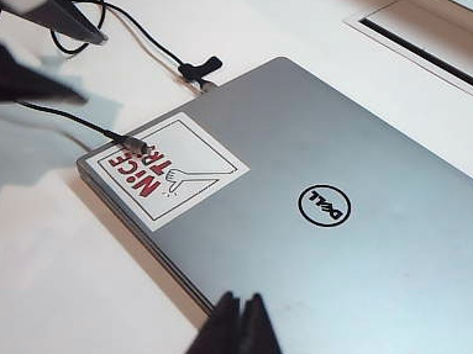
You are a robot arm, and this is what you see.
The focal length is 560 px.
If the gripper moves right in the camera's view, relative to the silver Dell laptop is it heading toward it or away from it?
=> toward it
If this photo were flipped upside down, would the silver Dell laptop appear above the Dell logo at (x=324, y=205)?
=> yes
